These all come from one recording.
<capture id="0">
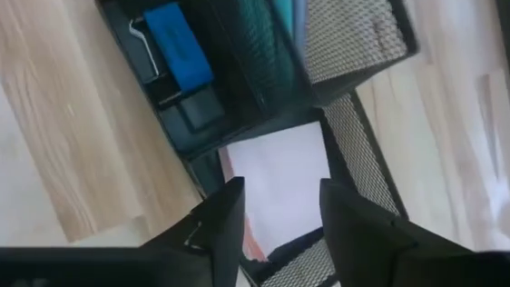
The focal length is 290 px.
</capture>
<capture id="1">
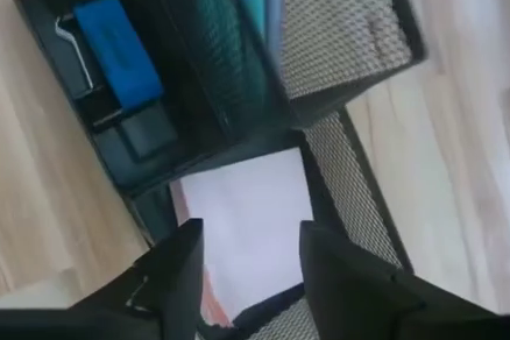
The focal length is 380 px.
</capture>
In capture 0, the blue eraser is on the left.
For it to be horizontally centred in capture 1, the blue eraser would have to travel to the right.
